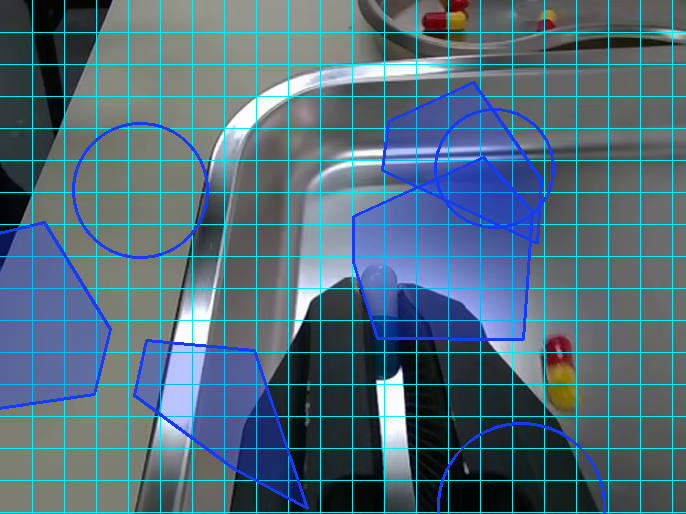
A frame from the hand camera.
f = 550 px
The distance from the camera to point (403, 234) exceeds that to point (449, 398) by 12.5 centimetres.
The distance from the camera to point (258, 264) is 17.4 centimetres.
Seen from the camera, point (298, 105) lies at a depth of 19.5 centimetres.
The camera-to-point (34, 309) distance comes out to 18.6 centimetres.
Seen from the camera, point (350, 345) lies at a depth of 7.5 centimetres.
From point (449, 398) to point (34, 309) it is 16.9 centimetres.
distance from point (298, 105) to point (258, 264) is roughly 6.1 centimetres
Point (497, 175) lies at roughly 20.2 centimetres from the camera.
